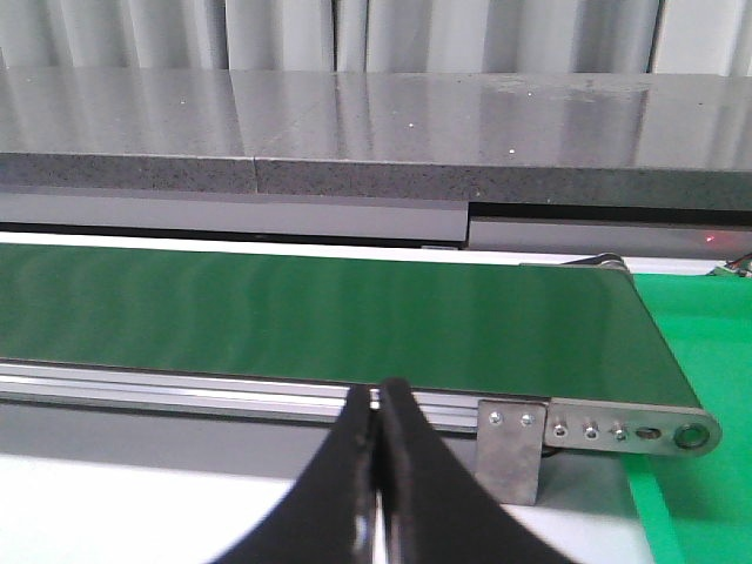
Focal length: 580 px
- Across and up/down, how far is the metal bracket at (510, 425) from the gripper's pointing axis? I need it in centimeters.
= 7 to the right, then 11 down
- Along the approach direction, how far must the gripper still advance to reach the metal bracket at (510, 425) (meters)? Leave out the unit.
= 0.15
